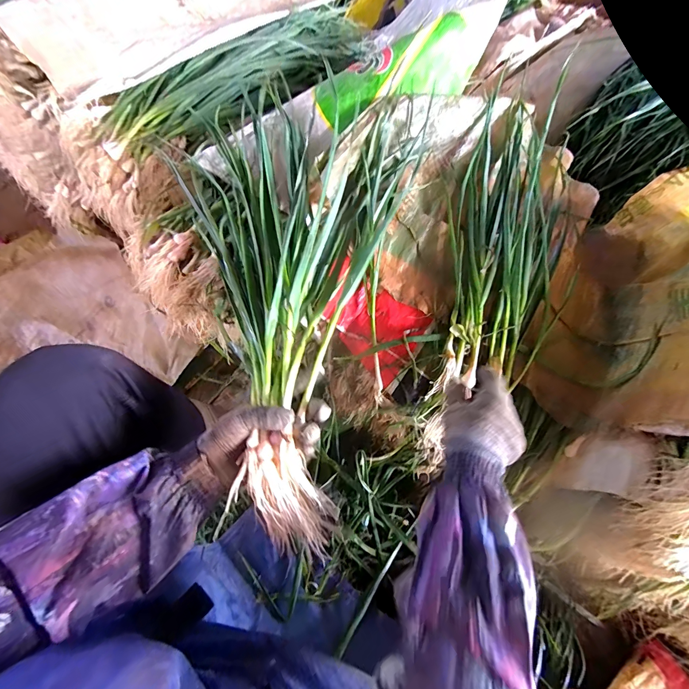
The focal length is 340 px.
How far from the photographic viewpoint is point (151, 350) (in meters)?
0.790

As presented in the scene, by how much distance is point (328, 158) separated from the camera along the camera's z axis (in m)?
0.474

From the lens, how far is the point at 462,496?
300mm

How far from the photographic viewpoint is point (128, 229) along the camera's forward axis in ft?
2.041

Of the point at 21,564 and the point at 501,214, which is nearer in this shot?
the point at 21,564

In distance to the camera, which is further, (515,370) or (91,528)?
(515,370)

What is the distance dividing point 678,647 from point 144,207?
1.115 metres

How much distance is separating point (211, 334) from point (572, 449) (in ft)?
2.007

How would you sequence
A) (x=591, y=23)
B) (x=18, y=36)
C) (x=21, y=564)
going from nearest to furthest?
(x=21, y=564) → (x=18, y=36) → (x=591, y=23)

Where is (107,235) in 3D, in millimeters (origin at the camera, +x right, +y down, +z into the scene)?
(-604, -277, 858)

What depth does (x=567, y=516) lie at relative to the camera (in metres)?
0.476

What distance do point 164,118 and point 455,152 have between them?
52.0cm

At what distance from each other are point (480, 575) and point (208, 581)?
346mm

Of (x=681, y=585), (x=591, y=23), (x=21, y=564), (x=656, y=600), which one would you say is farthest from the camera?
(x=591, y=23)

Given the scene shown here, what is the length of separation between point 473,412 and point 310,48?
731 mm

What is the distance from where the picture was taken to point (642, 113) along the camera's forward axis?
2.467ft

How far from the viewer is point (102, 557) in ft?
0.899

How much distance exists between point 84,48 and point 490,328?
760 millimetres

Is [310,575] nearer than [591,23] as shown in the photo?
Yes

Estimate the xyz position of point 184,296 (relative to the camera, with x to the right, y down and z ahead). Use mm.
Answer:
(-231, -69, 486)

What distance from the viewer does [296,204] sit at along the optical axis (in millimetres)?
445

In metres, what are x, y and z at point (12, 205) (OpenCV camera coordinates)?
(-1.041, -0.437, 1.055)

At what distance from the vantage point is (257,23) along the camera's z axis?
649 millimetres
